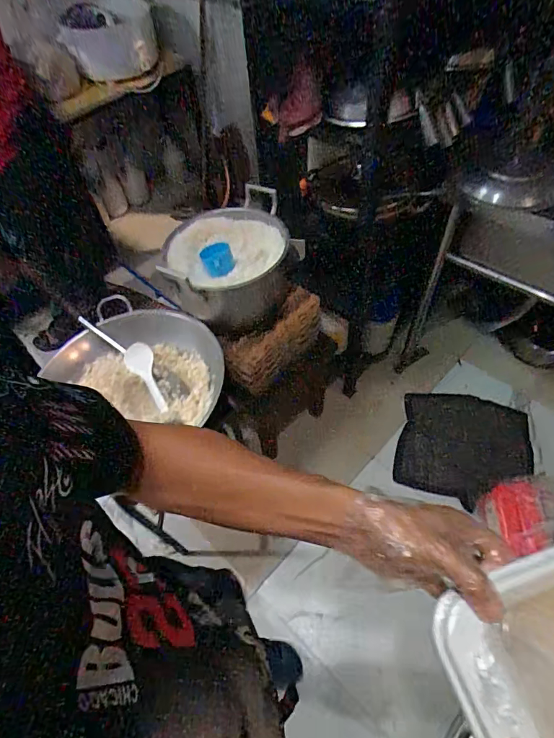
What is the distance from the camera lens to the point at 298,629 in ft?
4.35

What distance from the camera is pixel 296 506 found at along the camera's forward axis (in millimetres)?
390

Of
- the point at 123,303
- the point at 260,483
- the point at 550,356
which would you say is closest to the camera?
the point at 260,483

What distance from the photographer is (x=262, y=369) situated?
3.884ft

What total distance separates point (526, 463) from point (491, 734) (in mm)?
1418

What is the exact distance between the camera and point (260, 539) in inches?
55.44

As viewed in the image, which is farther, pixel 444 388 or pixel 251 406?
pixel 444 388

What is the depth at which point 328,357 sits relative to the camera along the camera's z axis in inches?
48.53

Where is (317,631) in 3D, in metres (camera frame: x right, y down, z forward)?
(0.125, 0.807, 1.317)

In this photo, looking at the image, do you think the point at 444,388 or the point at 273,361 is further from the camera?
the point at 444,388

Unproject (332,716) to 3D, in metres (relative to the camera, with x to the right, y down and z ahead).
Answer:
(0.156, 0.982, 1.214)

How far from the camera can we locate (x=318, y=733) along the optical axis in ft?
3.94

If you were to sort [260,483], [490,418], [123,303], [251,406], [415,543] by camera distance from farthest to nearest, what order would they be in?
[490,418], [251,406], [123,303], [260,483], [415,543]

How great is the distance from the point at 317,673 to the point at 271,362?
93.1cm

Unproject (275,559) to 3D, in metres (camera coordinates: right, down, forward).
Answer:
(-0.006, 0.620, 1.396)

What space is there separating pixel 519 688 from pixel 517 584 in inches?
2.75

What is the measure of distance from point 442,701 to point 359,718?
23.3 cm

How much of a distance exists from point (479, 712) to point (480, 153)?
3.489ft

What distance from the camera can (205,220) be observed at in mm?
1126

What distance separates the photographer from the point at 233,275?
104.5 centimetres

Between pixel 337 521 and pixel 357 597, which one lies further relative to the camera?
pixel 357 597

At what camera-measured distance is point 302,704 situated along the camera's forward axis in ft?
4.07

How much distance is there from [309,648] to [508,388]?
1086 millimetres
